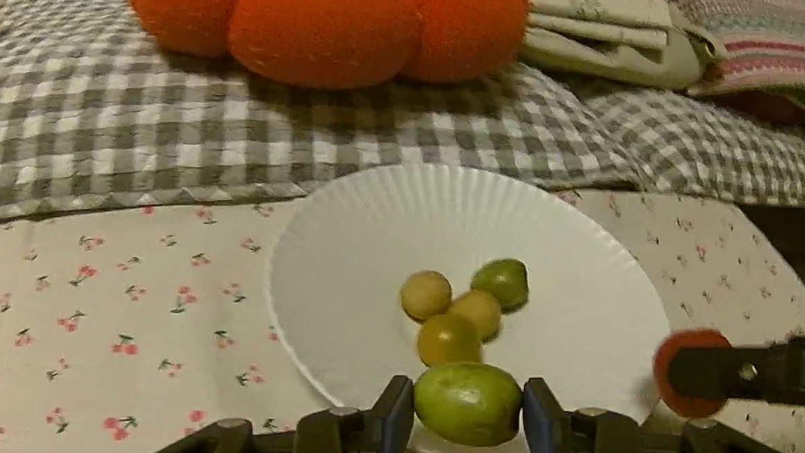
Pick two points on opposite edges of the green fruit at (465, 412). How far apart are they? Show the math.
Physical span ≈ 2.4 cm
Opposite edges: (463, 444), (470, 363)
Span in the image = sqrt((470 - 463)^2 + (444 - 363)^2) = 81 px
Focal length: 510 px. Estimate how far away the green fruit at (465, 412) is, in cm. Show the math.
Depth = focal length * physical span / span in the image = 510 * 2.4 / 81 = 15.1 cm
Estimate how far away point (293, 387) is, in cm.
23.0
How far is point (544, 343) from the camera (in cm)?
28.4
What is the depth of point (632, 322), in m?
0.279
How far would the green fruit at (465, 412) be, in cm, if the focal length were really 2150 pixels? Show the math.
Depth = focal length * physical span / span in the image = 2150 * 2.4 / 81 = 63.7 cm
